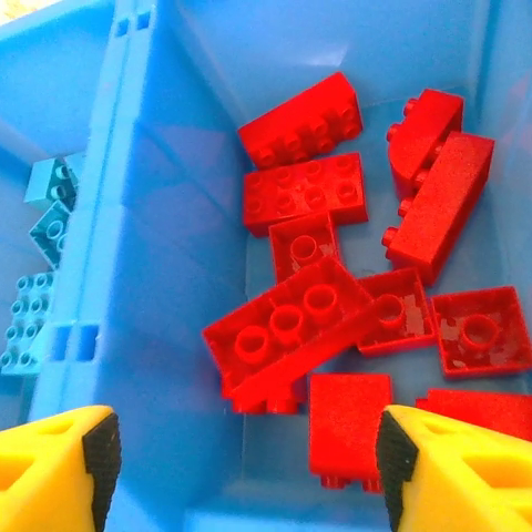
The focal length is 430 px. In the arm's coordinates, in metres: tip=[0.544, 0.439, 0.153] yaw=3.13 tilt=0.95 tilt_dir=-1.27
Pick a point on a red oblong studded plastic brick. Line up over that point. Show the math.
Red oblong studded plastic brick: at (324, 185)
Where the gripper would land: (336, 440)
Gap right in the image ~ 0.003 m
Gap up in the image ~ 0.121 m
Image right, in the arm's axes = (cos(yaw), sin(yaw)) = (cos(3.13), sin(3.13)) = (-1.000, 0.012)
Image up, in the arm's axes = (-sin(yaw), cos(yaw)) = (-0.012, -1.000)
Move = gap right * image right + gap up * image up = 0.003 * (-1.000, 0.012) + 0.121 * (-0.012, -1.000) = (-0.004, -0.121) m
Target = tip + move = (0.544, 0.439) + (-0.004, -0.121) = (0.540, 0.318) m
Distance to move = sqrt((-0.004)**2 + (-0.121)**2) = 0.121 m
Lined up to begin with (within 0.02 m)? 0.121 >= 0.02, so no
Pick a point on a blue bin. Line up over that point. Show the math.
Blue bin: at (146, 83)
Where the gripper would land: (336, 440)
Gap right in the image ~ -0.045 m
Gap up in the image ~ 0.126 m
Image right, in the arm's axes = (cos(yaw), sin(yaw)) = (cos(3.13), sin(3.13)) = (-1.000, 0.012)
Image up, in the arm's axes = (-sin(yaw), cos(yaw)) = (-0.012, -1.000)
Move = gap right * image right + gap up * image up = -0.045 * (-1.000, 0.012) + 0.126 * (-0.012, -1.000) = (0.043, -0.127) m
Target = tip + move = (0.544, 0.439) + (0.043, -0.127) = (0.587, 0.312) m
Distance to move = sqrt(0.043**2 + (-0.127)**2) = 0.134 m
Lined up to begin with (within 0.02 m)? 0.134 >= 0.02, so no
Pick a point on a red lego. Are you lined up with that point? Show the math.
Red lego: at (306, 126)
Where the gripper would land: (336, 440)
Gap right in the image ~ -0.002 m
Gap up in the image ~ 0.153 m
Image right, in the arm's axes = (cos(yaw), sin(yaw)) = (cos(3.13), sin(3.13)) = (-1.000, 0.012)
Image up, in the arm's axes = (-sin(yaw), cos(yaw)) = (-0.012, -1.000)
Move = gap right * image right + gap up * image up = -0.002 * (-1.000, 0.012) + 0.153 * (-0.012, -1.000) = (0.000, -0.153) m
Target = tip + move = (0.544, 0.439) + (0.000, -0.153) = (0.544, 0.286) m
Distance to move = sqrt(0.000**2 + (-0.153)**2) = 0.153 m
Lined up (within 0.02 m)? 0.153 >= 0.02, so no
